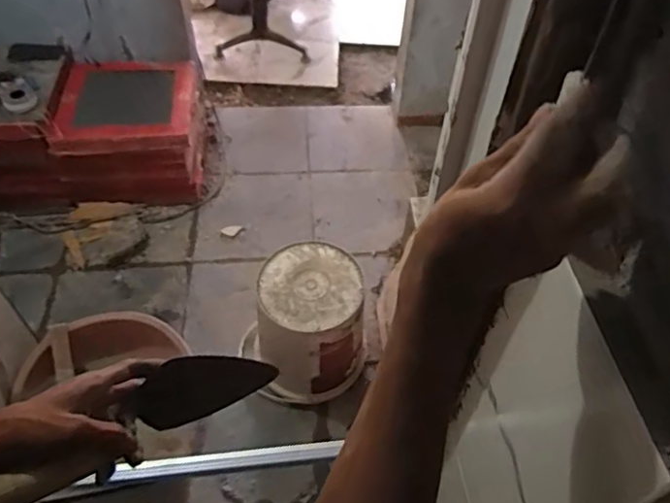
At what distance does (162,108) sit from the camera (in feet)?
5.985

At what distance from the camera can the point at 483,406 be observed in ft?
3.972

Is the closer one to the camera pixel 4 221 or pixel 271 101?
pixel 4 221

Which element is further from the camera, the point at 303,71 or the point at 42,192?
the point at 303,71

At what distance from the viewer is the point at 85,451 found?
0.477m

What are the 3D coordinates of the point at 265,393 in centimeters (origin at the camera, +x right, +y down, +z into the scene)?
(-18.0, 37.1, 156.9)

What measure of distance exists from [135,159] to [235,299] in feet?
1.767

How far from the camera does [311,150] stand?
2.215m

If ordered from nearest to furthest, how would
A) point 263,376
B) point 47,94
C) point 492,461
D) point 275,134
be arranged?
1. point 263,376
2. point 492,461
3. point 47,94
4. point 275,134

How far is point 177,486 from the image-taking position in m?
1.455

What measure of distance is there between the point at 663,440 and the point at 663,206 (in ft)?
0.427

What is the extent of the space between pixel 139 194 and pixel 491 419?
1.334 metres

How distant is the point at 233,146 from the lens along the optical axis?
7.210 ft

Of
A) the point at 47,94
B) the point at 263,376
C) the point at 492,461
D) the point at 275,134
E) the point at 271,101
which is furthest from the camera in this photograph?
the point at 271,101

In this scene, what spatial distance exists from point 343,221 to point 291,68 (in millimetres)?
1122

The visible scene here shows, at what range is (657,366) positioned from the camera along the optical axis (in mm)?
324

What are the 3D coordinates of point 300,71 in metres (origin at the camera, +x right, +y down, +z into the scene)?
(-0.167, -0.882, 2.751)

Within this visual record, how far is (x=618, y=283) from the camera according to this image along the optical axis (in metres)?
0.374

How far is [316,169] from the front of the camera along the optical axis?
2156 millimetres

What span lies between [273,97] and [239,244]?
0.986m

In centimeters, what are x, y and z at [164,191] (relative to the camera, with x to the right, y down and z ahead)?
(-55.9, -20.3, 193.2)

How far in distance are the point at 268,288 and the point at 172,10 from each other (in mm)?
1104
